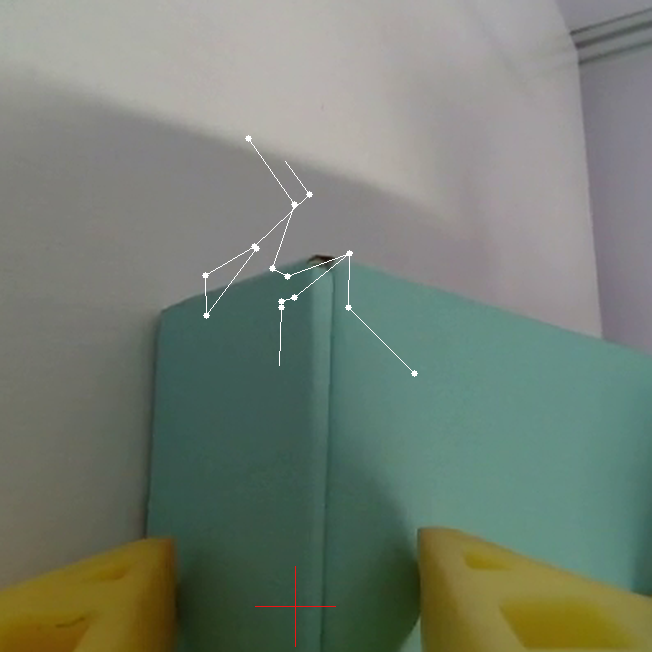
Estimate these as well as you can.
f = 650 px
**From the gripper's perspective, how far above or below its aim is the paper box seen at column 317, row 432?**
Aligning the fingers with the paper box seen at column 317, row 432, as seen in the wrist camera, takes a vertical move of 2.5 cm up.

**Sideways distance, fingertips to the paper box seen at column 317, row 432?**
Centering the tool tip on the paper box seen at column 317, row 432 calls for a sideways translation of 0.4 cm right.

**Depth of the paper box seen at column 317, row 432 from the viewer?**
The camera is separated from the paper box seen at column 317, row 432 by 8.1 cm.

